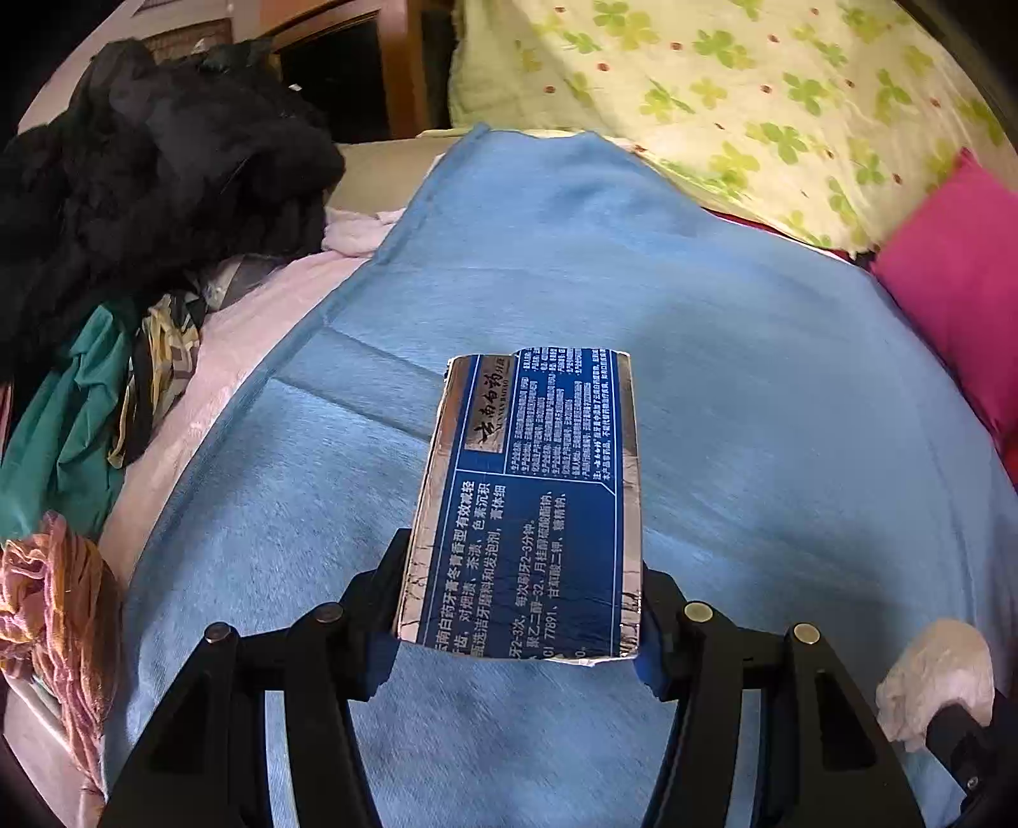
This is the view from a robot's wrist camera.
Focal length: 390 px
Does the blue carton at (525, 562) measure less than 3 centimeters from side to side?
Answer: No
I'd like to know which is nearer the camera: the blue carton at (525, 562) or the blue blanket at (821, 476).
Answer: The blue carton, by the look of it.
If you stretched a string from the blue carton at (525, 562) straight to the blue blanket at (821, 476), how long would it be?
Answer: Straight line: 7.6 inches.
